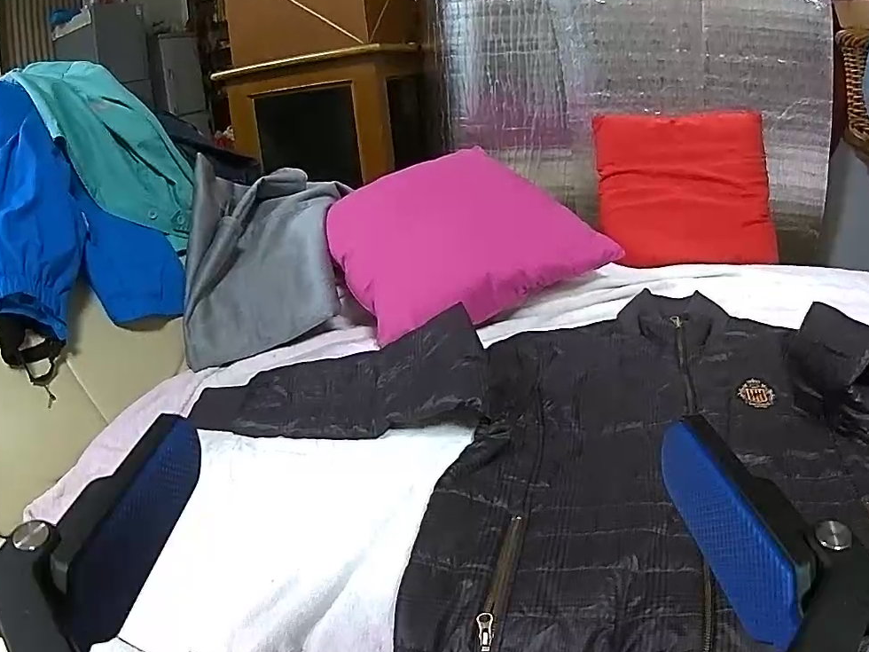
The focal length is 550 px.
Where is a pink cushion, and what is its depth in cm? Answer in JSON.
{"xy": [434, 235], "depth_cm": 81.9}
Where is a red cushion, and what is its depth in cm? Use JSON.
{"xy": [681, 184], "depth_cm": 106.6}
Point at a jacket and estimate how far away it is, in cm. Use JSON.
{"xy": [567, 640], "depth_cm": 30.8}
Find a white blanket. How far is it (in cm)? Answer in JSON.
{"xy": [277, 571], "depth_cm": 42.4}
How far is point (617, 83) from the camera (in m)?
1.174
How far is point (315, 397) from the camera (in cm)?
65.2
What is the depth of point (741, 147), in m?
1.049
